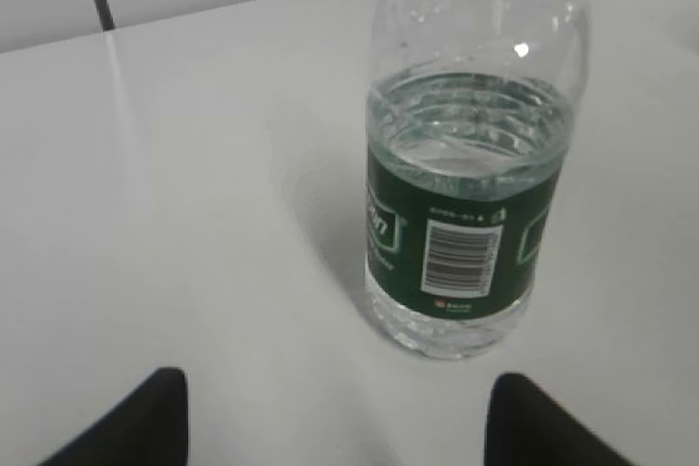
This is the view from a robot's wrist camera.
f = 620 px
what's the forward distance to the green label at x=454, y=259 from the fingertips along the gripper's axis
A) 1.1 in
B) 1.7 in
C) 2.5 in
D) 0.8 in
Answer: C
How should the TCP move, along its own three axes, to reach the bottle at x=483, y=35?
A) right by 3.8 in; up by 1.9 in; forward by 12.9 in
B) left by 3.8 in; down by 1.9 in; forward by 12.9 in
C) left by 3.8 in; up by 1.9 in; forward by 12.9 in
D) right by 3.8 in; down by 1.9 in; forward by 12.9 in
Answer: A
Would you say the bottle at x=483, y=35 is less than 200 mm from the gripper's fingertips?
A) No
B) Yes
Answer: A
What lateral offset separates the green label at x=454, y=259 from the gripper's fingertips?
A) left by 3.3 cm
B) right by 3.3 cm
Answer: B
